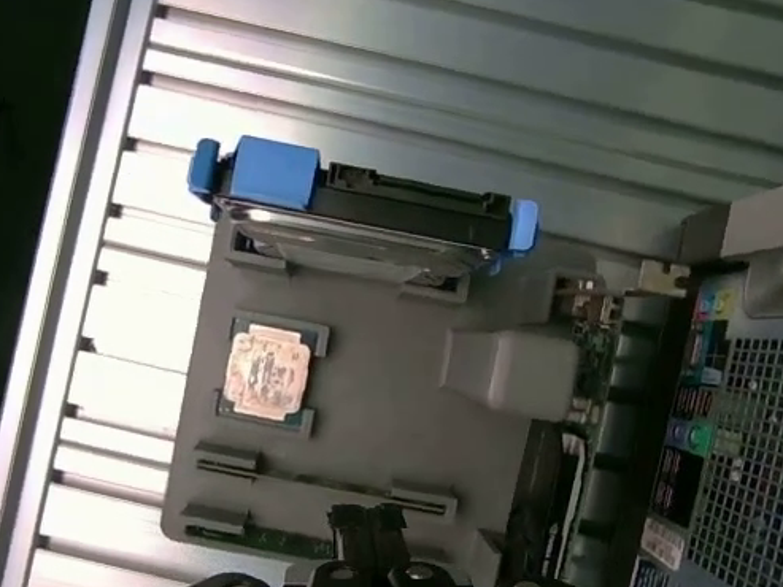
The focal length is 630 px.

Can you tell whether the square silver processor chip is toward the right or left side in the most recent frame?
Left.
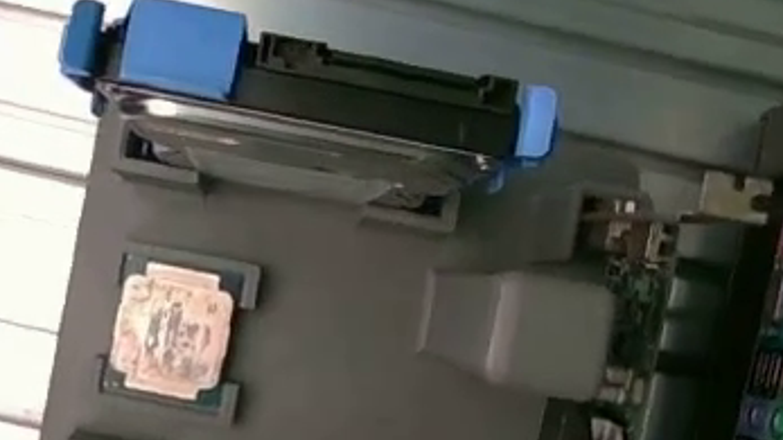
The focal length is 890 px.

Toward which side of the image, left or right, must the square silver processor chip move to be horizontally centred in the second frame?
Right.
